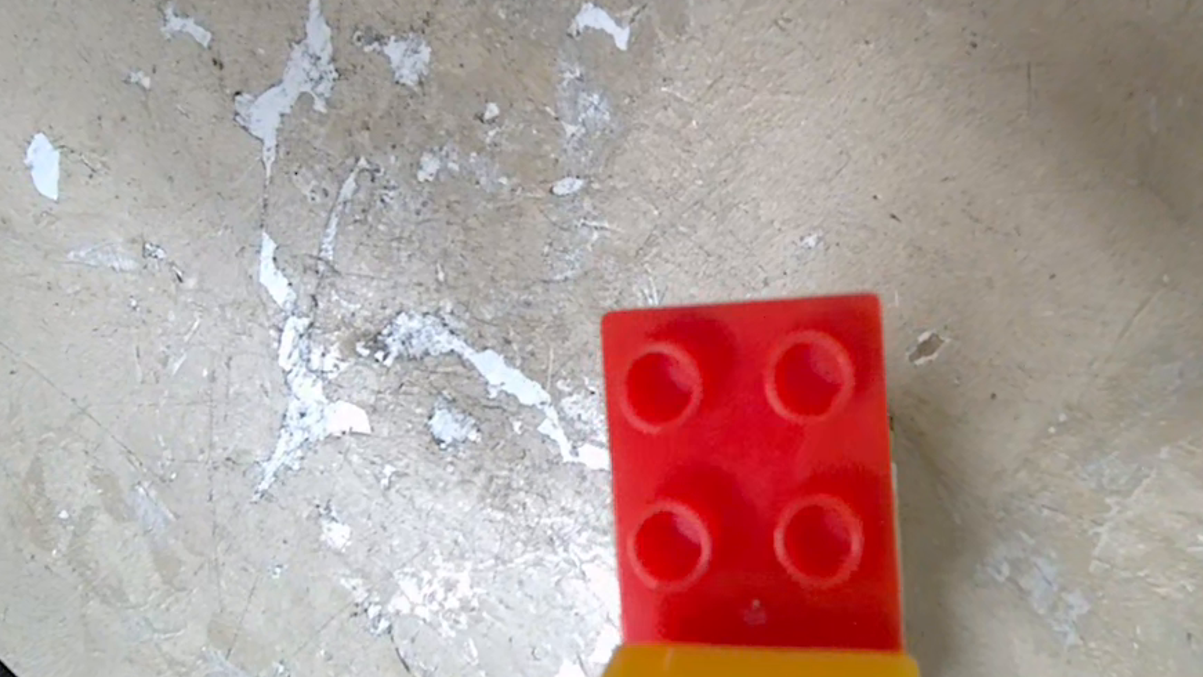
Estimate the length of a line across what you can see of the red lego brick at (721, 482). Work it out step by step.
Actual size ~ 3.1 cm
Opposite edges: (614, 490), (891, 471)
Apparent size = sqrt((891 - 614)**2 + (490 - 471)**2) = 278 px
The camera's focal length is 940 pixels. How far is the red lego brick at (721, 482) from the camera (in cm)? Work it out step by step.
Distance from the camera = focal length * actual size / apparent size = 940 * 3.1 / 278 = 10.5 cm
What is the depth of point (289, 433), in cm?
26.4
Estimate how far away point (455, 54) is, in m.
0.247
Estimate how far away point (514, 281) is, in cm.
24.9
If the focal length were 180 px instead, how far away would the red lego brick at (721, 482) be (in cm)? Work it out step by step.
Distance from the camera = focal length * actual size / apparent size = 180 * 3.1 / 278 = 2.0 cm
